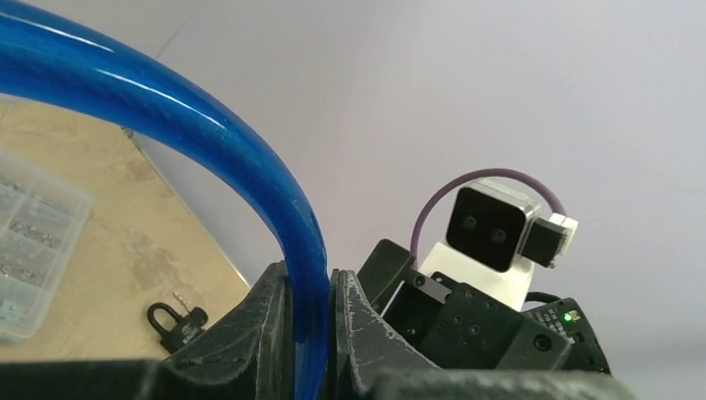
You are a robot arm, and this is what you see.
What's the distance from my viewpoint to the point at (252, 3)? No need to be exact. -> 0.68 meters
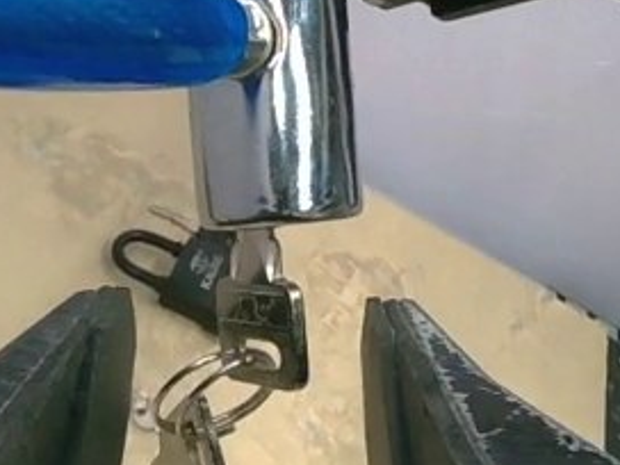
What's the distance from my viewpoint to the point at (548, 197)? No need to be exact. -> 0.81 meters
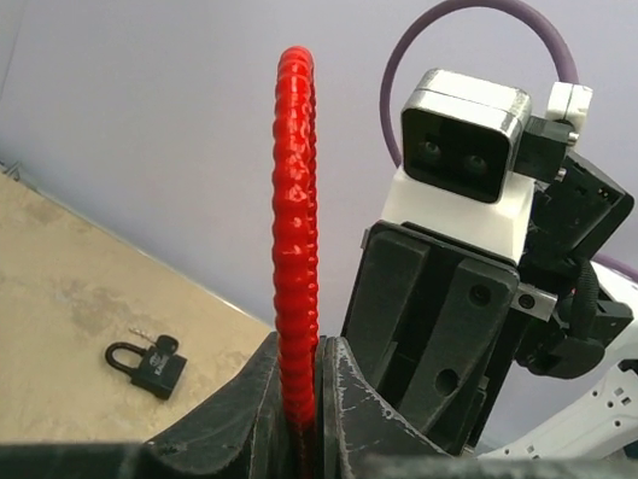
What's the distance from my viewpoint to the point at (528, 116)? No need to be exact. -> 0.18 meters
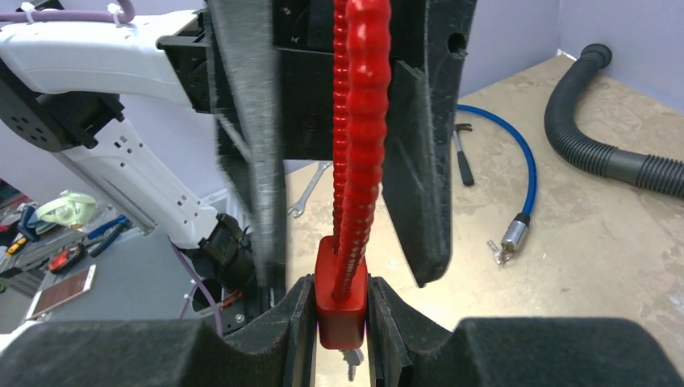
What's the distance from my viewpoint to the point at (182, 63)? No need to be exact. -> 0.25 meters
